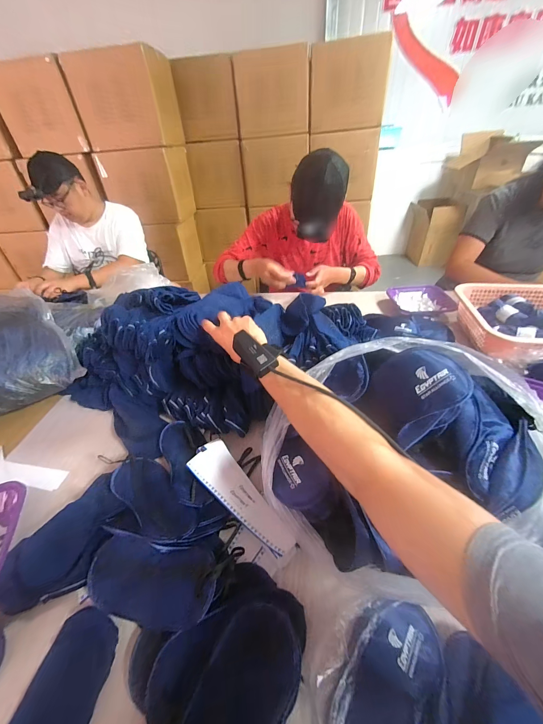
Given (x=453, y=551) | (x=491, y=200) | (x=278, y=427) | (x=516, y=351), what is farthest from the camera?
(x=491, y=200)

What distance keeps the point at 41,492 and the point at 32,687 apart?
9.88 inches

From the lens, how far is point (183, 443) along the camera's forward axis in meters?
0.541

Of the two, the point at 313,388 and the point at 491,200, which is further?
the point at 491,200

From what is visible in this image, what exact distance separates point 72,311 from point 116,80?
153.3 cm

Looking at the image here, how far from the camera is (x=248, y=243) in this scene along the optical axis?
1107mm

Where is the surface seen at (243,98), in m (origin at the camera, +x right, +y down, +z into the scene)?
(-0.205, -1.860, 1.890)

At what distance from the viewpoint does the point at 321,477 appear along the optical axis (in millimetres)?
345

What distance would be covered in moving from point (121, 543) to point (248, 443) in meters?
0.247

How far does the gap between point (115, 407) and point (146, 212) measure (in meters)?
1.853

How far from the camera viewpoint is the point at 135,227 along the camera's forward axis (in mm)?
1504

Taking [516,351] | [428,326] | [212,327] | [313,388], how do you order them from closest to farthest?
[313,388]
[212,327]
[516,351]
[428,326]

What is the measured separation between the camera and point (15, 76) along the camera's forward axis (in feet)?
4.915

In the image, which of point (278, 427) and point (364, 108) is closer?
point (278, 427)

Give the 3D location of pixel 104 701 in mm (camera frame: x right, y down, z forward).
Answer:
(-189, 382, 313)

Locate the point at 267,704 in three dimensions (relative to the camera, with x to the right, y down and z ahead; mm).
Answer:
(-5, 344, 283)

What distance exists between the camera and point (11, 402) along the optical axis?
1.972ft

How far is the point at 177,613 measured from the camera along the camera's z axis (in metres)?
0.347

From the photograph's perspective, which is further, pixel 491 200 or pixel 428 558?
pixel 491 200

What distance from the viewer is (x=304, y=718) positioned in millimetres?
300

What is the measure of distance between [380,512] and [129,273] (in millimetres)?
1099

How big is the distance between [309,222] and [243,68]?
1.818 meters

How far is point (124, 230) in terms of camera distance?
1465 mm
